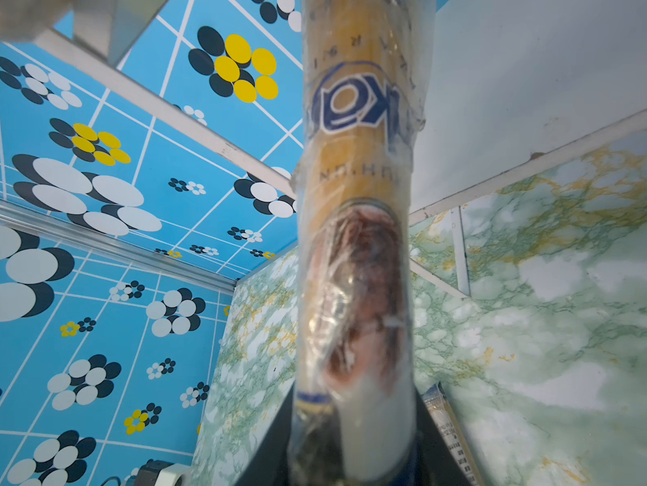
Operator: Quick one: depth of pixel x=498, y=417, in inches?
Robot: 8.9 in.
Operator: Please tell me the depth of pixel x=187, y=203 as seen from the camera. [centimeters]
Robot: 64.2 cm.
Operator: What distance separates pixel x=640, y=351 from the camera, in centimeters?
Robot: 17.3 cm.
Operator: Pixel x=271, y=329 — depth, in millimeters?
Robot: 603 mm.
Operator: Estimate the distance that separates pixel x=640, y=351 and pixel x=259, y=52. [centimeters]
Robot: 48.0 cm.
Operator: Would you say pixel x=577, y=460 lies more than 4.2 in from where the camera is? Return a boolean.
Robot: True
